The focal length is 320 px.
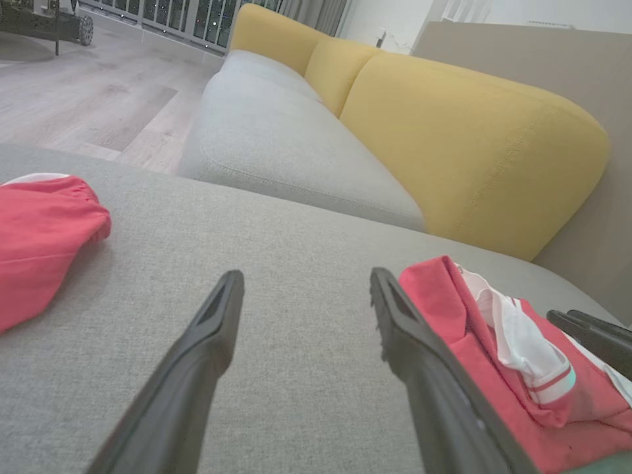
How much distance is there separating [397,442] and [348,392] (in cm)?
4.5

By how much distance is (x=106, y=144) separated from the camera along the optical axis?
1.211m

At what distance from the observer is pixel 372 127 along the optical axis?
1.279m

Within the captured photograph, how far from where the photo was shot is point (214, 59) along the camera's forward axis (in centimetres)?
341.2

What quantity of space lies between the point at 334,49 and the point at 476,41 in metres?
0.982

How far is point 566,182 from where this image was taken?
72.8cm

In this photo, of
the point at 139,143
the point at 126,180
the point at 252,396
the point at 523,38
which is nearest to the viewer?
the point at 252,396

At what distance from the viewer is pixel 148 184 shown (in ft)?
1.201

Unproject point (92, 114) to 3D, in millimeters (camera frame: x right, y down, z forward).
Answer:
(-990, -547, 1388)

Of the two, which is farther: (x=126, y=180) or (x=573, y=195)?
(x=573, y=195)

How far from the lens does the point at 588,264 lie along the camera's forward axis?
767 millimetres

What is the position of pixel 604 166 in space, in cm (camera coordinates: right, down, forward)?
(66.7, -16.3, 74.5)

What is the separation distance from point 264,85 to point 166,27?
2.931 m

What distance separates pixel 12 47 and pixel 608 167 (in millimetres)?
2781

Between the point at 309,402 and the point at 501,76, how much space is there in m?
1.348

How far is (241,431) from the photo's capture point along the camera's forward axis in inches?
6.98

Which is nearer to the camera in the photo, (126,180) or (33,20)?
(126,180)

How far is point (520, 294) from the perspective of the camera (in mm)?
471

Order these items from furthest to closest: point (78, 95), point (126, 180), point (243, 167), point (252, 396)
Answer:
1. point (78, 95)
2. point (243, 167)
3. point (126, 180)
4. point (252, 396)

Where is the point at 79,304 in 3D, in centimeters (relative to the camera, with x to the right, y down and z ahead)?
(-15.6, 4.4, 20.1)

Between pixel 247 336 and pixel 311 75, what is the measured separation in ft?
8.341

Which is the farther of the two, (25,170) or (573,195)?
(573,195)

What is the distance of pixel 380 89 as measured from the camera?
1.308 m
